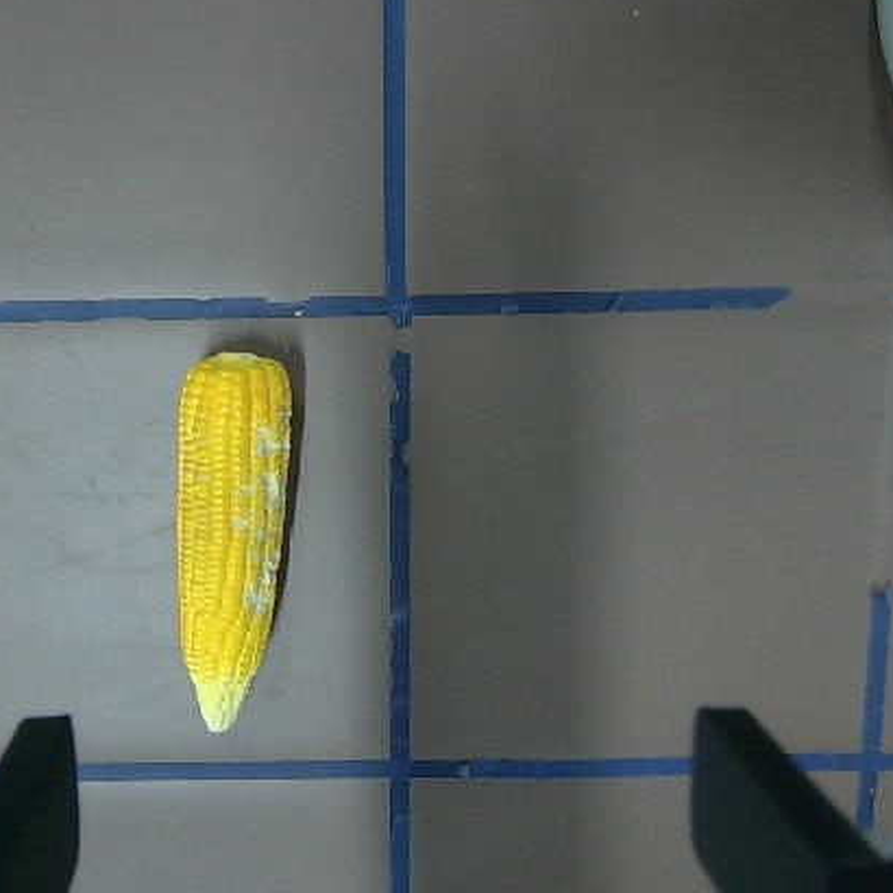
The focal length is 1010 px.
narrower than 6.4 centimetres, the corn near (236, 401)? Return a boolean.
True
